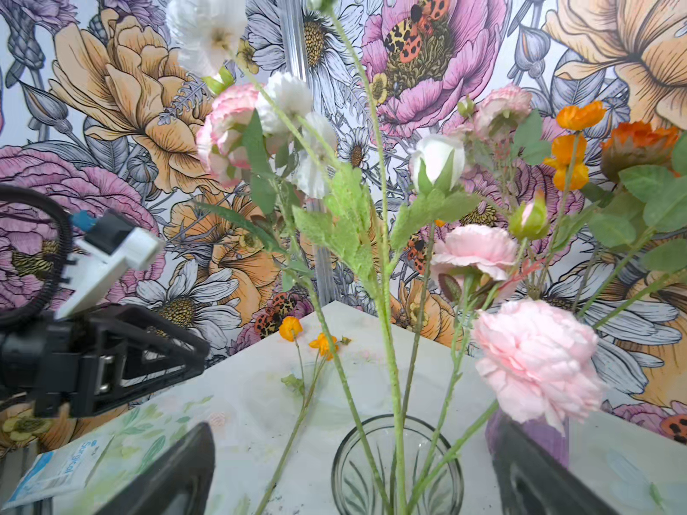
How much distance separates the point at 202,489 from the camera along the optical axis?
0.268ft

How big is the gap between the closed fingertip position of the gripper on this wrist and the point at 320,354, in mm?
637

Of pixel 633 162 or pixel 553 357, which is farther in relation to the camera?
pixel 633 162

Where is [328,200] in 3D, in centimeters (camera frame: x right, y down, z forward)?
(-1.2, -4.2, 23.6)

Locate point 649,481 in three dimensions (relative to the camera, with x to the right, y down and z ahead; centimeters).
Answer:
(42.2, 28.7, 36.4)

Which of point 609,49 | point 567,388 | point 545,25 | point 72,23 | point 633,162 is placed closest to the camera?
point 567,388

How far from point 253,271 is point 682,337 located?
0.864 metres

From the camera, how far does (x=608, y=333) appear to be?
46.0 centimetres

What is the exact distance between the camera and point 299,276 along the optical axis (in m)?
0.266

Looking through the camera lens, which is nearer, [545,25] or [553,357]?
[553,357]

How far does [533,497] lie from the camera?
70 mm

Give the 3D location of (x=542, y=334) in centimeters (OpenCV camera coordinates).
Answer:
(11.2, 4.1, 15.6)

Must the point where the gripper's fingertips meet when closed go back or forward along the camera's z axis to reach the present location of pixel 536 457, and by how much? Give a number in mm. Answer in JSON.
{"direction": "back", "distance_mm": 21}

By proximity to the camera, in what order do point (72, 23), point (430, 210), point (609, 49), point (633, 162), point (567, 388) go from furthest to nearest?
point (72, 23) → point (609, 49) → point (633, 162) → point (430, 210) → point (567, 388)

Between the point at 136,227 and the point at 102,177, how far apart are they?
46.0cm

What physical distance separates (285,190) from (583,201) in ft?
1.533

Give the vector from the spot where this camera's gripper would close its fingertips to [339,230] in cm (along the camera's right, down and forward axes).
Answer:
(-0.5, -7.2, 11.5)

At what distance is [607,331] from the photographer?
1.505 feet

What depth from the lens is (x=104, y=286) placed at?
0.795 feet

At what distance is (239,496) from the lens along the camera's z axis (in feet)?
1.372

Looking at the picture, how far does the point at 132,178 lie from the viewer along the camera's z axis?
24.14 inches

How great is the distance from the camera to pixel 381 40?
2.092 ft

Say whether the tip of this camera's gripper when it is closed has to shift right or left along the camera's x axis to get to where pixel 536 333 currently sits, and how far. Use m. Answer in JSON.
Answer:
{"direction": "right", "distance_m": 0.108}

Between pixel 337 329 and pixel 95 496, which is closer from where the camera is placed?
pixel 95 496

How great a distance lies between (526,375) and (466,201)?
0.106 meters

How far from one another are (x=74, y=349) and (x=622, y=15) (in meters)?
0.682

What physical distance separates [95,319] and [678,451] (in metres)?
0.744
